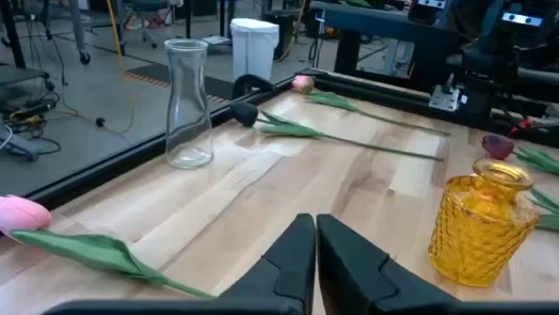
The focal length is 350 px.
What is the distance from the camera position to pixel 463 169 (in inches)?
19.19

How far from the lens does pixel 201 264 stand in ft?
0.929

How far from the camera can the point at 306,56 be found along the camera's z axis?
4.825m

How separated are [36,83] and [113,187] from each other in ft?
10.804

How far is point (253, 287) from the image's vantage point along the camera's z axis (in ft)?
0.199

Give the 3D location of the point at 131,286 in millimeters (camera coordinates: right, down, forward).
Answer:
(-111, 97, 257)

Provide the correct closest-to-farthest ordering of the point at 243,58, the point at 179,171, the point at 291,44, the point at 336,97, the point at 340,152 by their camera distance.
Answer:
1. the point at 179,171
2. the point at 340,152
3. the point at 336,97
4. the point at 243,58
5. the point at 291,44

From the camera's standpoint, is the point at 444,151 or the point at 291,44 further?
the point at 291,44

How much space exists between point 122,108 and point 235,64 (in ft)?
3.923

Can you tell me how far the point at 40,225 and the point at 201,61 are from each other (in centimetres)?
21.8

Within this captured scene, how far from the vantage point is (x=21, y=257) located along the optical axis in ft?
0.890

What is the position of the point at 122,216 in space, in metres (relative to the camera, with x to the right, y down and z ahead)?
(-0.150, 0.056, 0.328)

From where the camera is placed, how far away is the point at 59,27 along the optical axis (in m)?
4.264

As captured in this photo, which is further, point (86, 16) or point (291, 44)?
point (291, 44)

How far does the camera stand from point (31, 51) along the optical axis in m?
3.573

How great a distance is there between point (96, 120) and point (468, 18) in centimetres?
251.2

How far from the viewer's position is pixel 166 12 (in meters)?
5.301

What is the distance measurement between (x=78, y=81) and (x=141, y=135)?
51.28 inches

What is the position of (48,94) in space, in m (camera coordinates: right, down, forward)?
(-1.857, -0.505, 2.796)

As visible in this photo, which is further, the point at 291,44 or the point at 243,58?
the point at 291,44

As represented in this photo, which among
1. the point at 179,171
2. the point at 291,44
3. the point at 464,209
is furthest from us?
the point at 291,44

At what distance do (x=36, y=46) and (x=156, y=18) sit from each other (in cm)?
185.9

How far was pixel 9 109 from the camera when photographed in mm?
2468
